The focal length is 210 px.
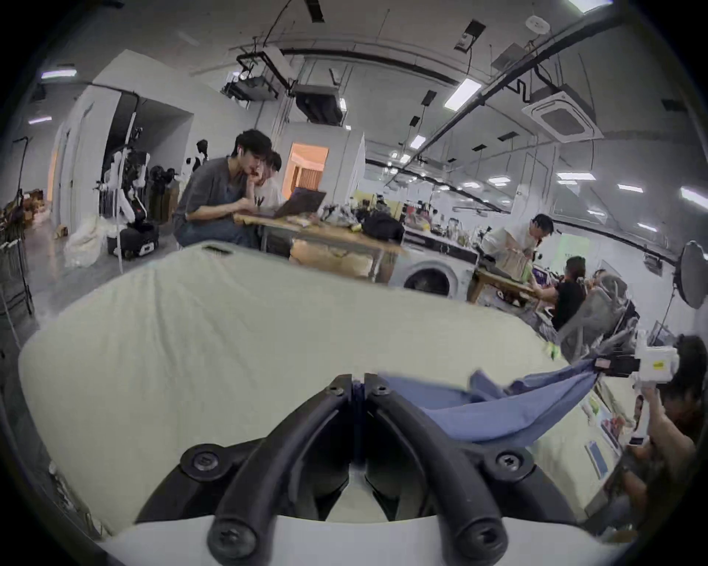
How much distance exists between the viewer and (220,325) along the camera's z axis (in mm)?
425

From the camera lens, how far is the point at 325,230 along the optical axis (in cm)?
112.4

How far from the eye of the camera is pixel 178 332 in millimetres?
347

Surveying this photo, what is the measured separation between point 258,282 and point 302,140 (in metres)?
6.066

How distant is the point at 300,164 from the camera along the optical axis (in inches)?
209.69

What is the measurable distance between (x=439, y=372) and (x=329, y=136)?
6368mm

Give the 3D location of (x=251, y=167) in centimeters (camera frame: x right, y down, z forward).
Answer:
(-61.0, -69.0, 102.6)

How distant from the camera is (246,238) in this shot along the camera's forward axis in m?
1.084

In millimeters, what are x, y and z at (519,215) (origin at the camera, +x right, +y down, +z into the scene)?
(5099, -2131, 4980)

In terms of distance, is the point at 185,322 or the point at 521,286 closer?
the point at 185,322

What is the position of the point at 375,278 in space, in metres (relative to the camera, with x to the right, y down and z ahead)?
(0.144, -0.034, 1.418)

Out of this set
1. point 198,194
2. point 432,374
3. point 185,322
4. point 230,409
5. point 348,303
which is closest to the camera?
point 230,409

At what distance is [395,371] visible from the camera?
1.495 ft

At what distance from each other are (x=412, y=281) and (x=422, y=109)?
288.81 inches

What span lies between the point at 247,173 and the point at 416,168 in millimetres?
7983

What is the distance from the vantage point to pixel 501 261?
1.435 m

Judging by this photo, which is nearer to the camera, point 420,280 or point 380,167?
point 420,280

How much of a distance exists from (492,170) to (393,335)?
343.73 inches

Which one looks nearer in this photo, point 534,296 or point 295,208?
point 295,208

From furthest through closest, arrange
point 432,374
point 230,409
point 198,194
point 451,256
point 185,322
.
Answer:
point 451,256, point 198,194, point 432,374, point 185,322, point 230,409

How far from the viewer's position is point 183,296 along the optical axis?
461 mm

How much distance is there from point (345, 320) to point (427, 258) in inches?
35.53

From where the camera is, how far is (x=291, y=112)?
15.096 ft
